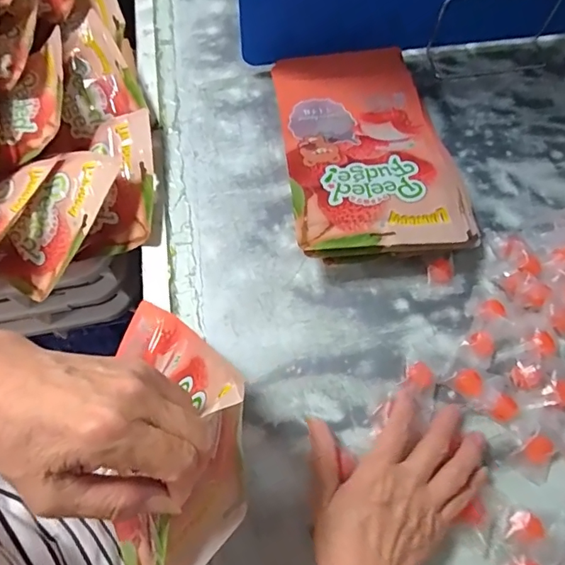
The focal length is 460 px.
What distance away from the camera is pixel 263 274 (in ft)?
1.472

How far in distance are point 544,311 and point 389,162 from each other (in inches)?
7.91

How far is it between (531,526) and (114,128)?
0.528 meters

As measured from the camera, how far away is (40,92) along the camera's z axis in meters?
0.514

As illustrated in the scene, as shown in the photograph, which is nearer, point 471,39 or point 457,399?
point 457,399

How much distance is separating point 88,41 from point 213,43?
14.8 centimetres

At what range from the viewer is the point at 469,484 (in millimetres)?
346

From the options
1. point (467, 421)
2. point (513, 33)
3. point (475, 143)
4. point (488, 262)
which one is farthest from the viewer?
point (513, 33)

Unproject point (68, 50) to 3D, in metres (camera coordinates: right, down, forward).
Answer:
(-0.255, -0.277, 0.551)

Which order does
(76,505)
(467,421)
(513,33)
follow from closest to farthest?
1. (76,505)
2. (467,421)
3. (513,33)

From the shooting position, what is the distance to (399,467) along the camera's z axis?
338 millimetres

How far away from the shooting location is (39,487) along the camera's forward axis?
0.691 feet

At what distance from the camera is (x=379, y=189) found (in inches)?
17.20

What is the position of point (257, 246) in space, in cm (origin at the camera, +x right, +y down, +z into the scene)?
(-2.5, -3.6, 45.9)

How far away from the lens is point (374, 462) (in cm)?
33.6

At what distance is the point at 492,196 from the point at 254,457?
360 millimetres

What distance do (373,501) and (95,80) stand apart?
52.8cm

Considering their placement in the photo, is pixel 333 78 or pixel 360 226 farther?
pixel 333 78

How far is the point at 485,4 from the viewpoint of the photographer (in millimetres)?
536

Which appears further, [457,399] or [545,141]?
[545,141]

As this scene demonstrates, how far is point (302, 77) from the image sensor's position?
54.1cm

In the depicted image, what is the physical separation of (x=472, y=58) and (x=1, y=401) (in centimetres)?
62.0

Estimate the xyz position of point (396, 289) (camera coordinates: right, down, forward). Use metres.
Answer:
(0.109, 0.006, 0.443)
